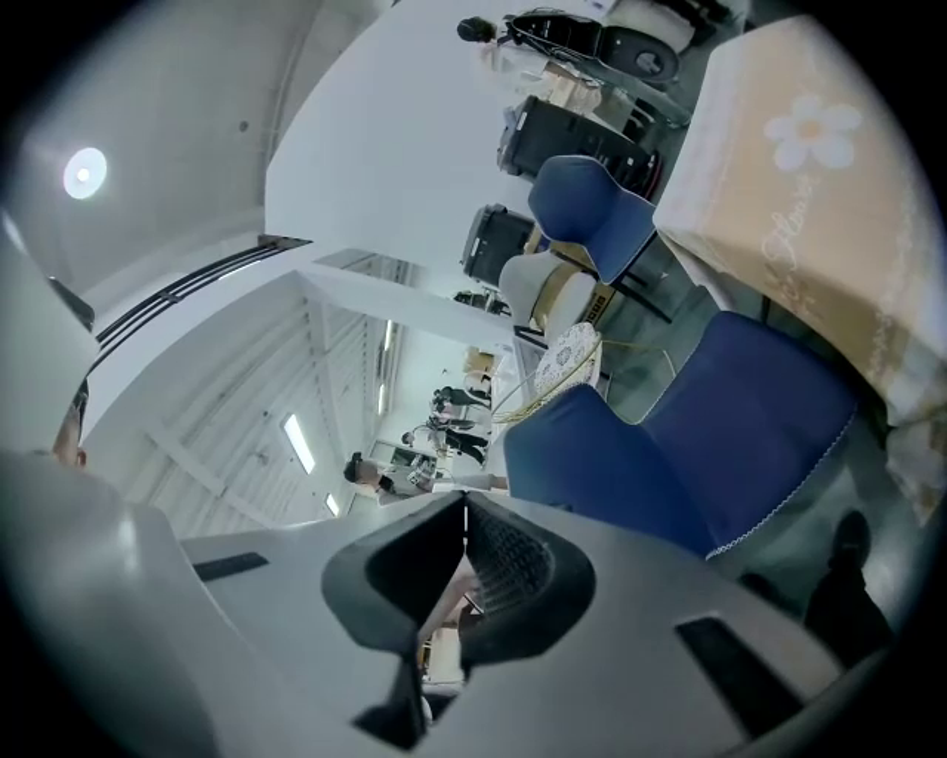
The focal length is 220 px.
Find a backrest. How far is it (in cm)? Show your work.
Location: (524, 274)
Opposite edges: (500, 272), (539, 292)
Apparent size = √((539 − 500)² + (292 − 272)²) = 44 px
True size ≈ 26.5 cm
Depth = focal length × true size ÷ apparent size = 220 × 26.5 ÷ 44 = 132.5 cm
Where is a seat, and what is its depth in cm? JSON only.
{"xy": [577, 203], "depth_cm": 84.0}
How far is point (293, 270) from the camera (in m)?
1.38
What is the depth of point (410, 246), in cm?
209.4
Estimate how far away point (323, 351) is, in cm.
241.1
